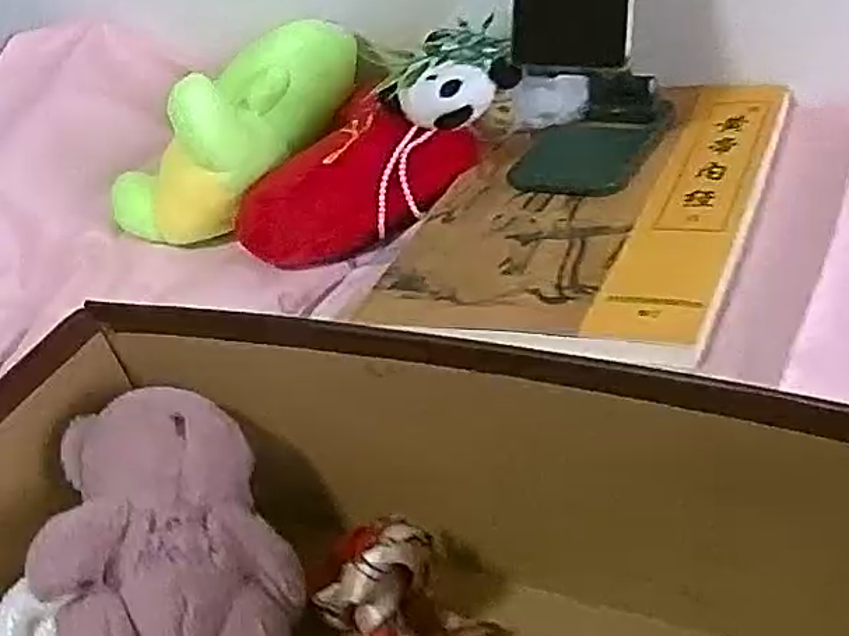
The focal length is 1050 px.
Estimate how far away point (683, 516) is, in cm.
30.5
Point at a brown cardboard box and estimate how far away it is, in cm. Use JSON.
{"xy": [697, 555], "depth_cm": 31.3}
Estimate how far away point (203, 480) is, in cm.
36.1
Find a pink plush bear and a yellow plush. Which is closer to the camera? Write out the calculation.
Pink plush bear: at (176, 586), depth ≈ 34.1 cm
Yellow plush: at (277, 94), depth ≈ 64.7 cm
Comparison: 34.1 < 64.7
Closer: pink plush bear
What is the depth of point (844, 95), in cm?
57.7
